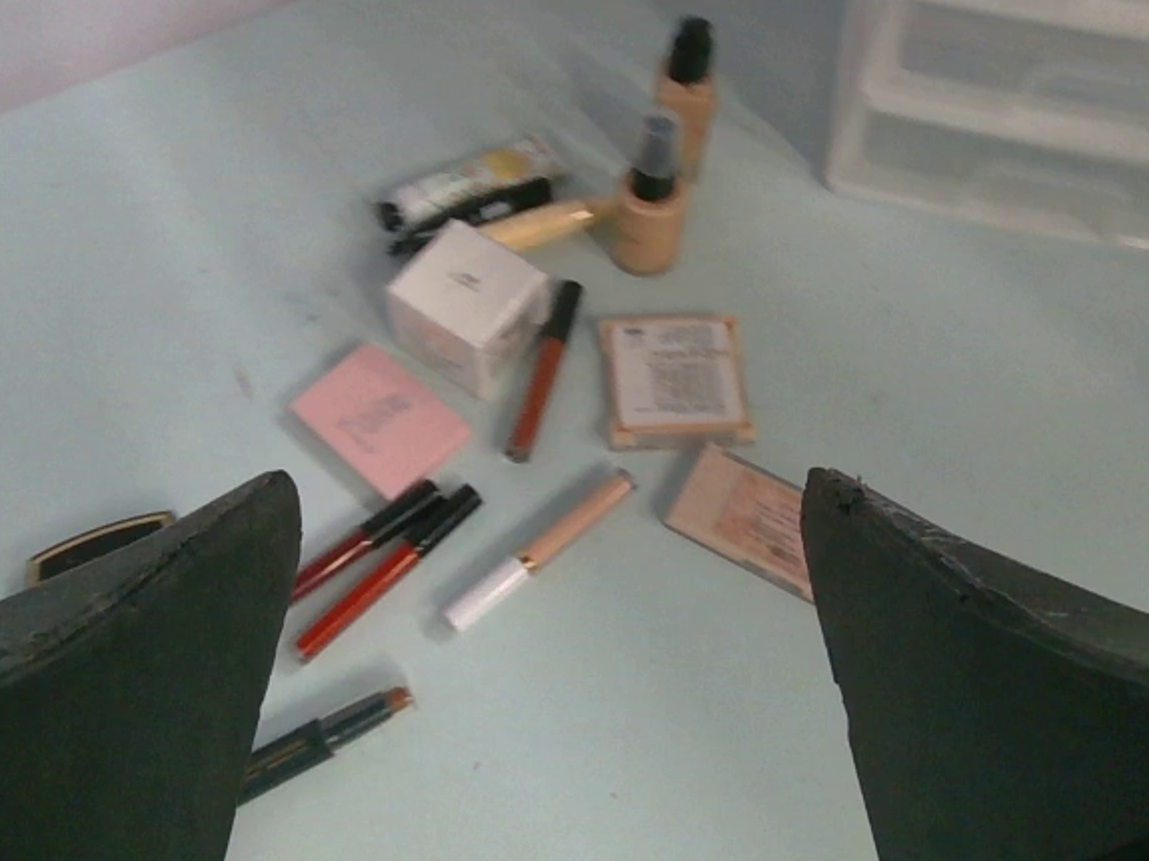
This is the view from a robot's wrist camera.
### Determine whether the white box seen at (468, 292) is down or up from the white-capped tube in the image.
up

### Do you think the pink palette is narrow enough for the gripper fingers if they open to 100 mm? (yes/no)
Yes.

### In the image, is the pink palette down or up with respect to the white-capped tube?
up

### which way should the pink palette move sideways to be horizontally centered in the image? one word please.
right

